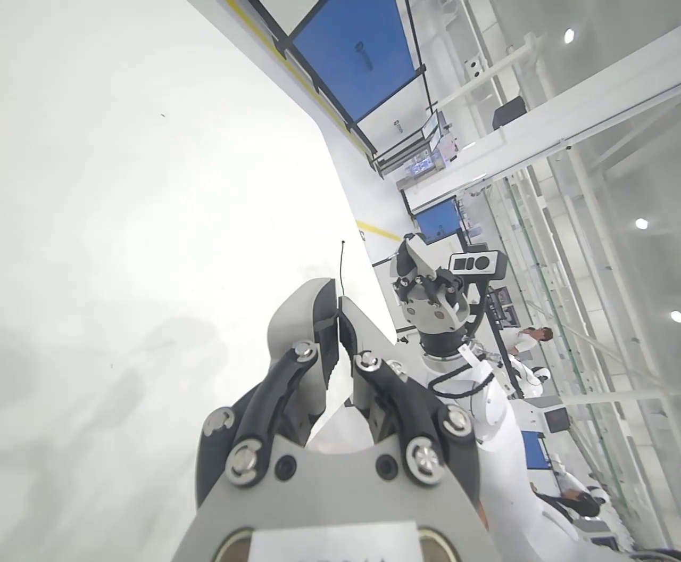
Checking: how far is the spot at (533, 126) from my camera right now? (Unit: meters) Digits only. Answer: 3.04
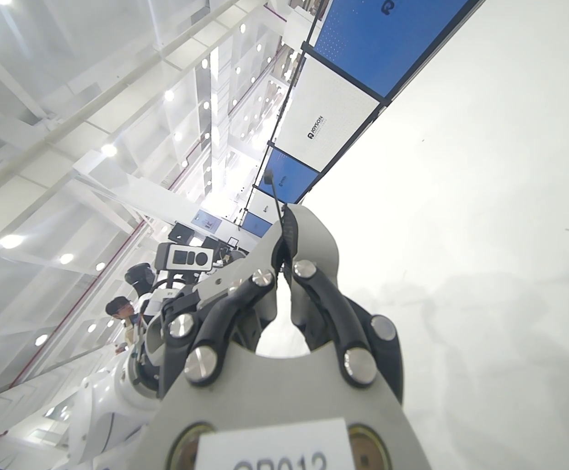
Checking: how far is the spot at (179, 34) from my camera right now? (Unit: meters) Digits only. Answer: 5.77
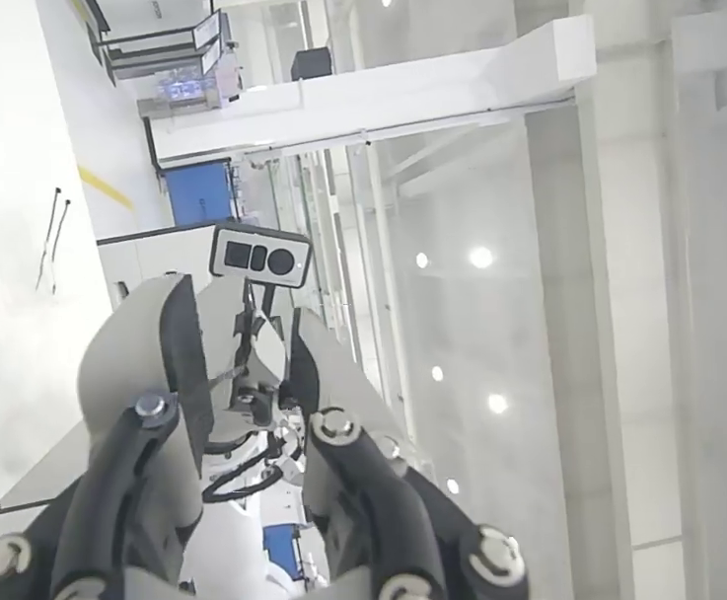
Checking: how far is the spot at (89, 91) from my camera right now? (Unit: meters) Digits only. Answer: 2.50
